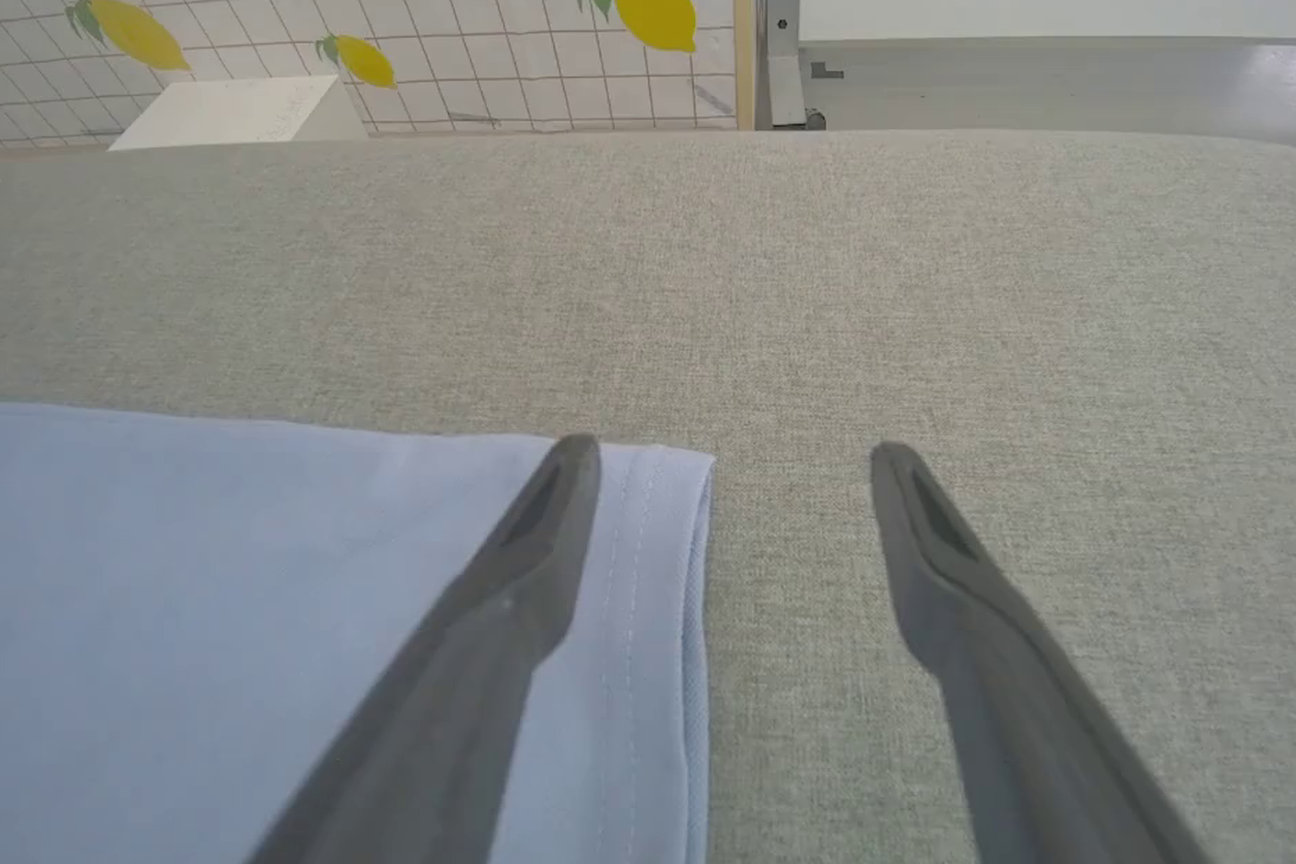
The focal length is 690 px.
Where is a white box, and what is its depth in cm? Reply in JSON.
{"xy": [238, 112], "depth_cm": 75.4}
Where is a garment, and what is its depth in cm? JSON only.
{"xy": [166, 618], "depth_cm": 16.6}
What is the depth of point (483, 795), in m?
0.07
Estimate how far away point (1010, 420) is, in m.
0.20
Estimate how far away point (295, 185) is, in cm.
28.9
